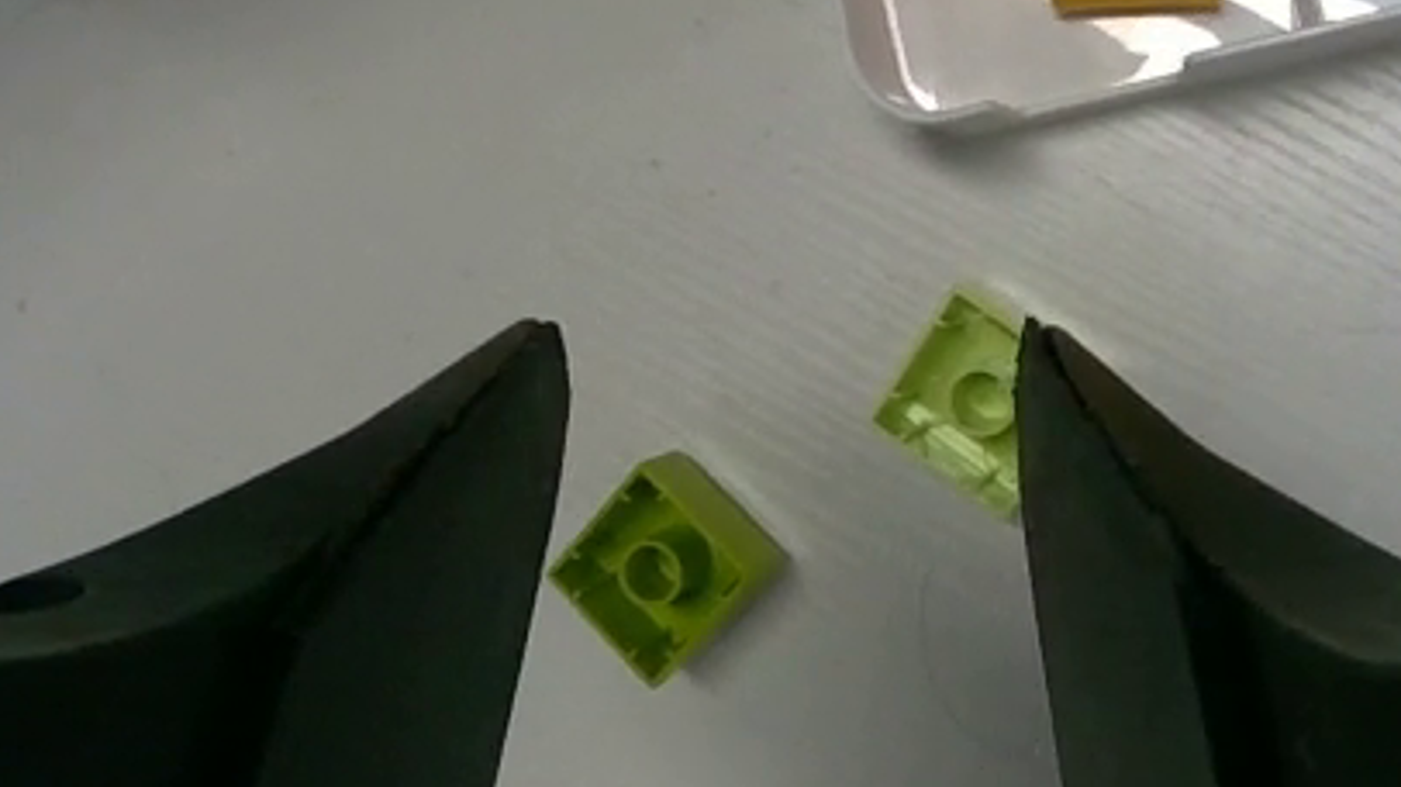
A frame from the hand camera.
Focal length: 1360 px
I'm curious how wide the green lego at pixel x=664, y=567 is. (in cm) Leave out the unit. 3.6
